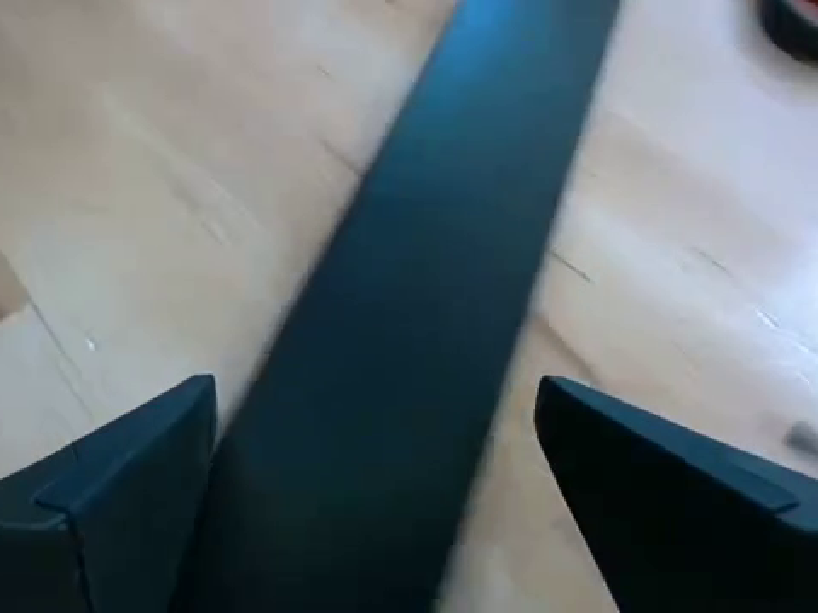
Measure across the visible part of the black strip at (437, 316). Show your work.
Actual size: about 4.9 cm
Edge pixels: (312, 277), (514, 341)
Size in the image = sqrt((514 - 312)^2 + (341 - 277)^2) = 212 px
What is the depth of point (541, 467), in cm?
11.6
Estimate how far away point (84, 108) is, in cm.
16.8
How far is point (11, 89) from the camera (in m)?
0.172
